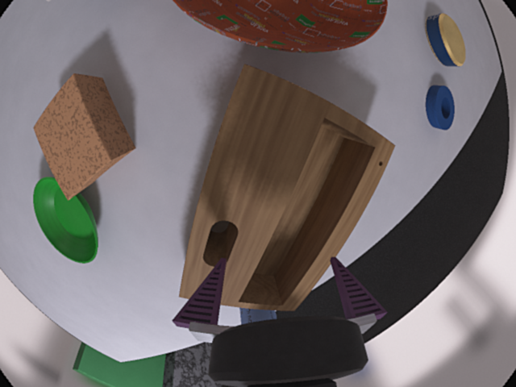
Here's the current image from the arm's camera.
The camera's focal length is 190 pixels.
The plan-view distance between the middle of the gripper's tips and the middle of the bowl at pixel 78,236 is 0.25 metres.
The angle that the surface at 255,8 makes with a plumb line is 90 deg.
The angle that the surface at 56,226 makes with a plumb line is 42 deg.
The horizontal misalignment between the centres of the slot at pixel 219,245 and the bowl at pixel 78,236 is 0.20 metres.
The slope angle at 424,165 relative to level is 0 deg.
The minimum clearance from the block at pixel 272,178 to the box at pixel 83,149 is 0.08 metres.
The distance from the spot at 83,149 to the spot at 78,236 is 0.16 metres.
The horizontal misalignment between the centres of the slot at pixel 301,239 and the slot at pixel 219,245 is 0.07 metres.
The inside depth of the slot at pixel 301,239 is 0.05 metres.
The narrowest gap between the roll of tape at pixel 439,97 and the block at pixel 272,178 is 0.13 metres.
